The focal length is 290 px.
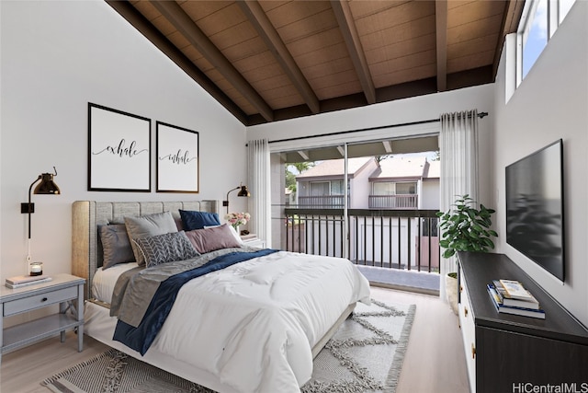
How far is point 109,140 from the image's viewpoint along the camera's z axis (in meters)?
3.08

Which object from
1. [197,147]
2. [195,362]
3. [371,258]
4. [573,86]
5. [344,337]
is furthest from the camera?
[371,258]

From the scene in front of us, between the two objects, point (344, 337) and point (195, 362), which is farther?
point (344, 337)

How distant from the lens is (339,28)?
3.13 meters

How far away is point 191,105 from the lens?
4.09 metres

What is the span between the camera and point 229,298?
5.91ft

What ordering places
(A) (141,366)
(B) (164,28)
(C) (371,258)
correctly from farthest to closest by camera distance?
(C) (371,258) → (B) (164,28) → (A) (141,366)

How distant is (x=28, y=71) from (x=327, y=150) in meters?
3.60

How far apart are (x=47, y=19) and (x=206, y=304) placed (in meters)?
2.96

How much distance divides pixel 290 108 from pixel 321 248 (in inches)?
98.5

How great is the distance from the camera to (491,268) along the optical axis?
7.34 ft

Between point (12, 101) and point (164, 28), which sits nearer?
point (12, 101)

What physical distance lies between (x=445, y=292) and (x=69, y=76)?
465 centimetres

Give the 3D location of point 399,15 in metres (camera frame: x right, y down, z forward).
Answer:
(1.04, -1.79, 2.85)

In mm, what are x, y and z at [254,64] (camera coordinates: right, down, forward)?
(-522, -1757, 3842)

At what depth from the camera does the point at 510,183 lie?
2346mm

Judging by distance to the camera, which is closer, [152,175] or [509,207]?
[509,207]

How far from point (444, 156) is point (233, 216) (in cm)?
292

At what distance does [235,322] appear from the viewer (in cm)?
168

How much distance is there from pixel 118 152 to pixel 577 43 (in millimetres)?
3722

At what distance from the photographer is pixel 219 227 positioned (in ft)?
11.1

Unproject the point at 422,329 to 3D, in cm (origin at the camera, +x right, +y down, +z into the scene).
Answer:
(123, 127, 277)

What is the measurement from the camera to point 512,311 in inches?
54.0
